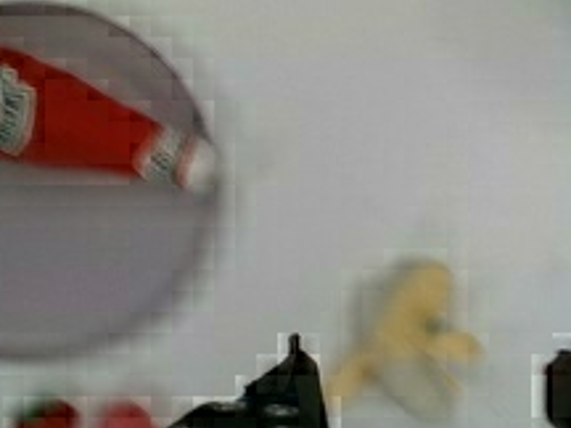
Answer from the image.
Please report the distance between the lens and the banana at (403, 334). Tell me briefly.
Maybe 563 mm.
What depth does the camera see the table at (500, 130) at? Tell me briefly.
Approximately 571 mm.
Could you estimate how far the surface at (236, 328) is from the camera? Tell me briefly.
Close to 561 mm.
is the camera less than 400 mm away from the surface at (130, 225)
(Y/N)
N
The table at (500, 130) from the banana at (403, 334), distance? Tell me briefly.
157 mm
